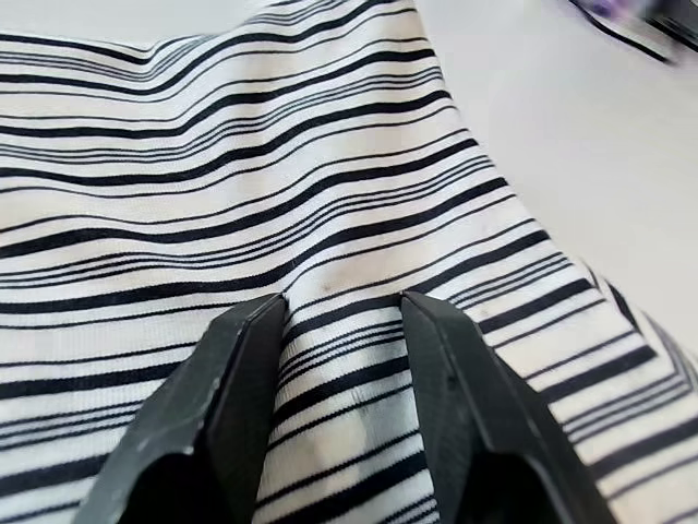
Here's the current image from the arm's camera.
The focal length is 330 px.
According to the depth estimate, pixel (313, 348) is 0.092 m from the camera.
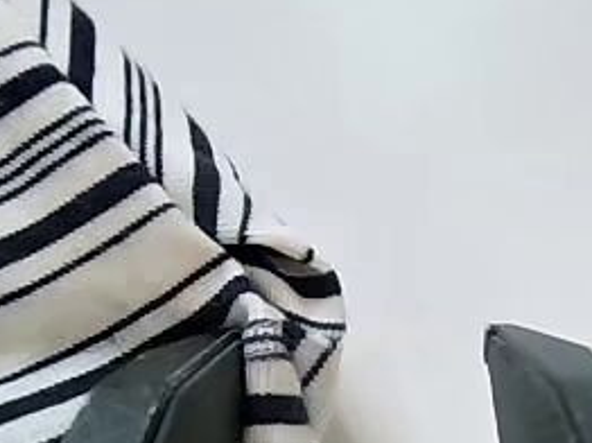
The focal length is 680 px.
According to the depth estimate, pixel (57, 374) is 0.097 m from the camera.
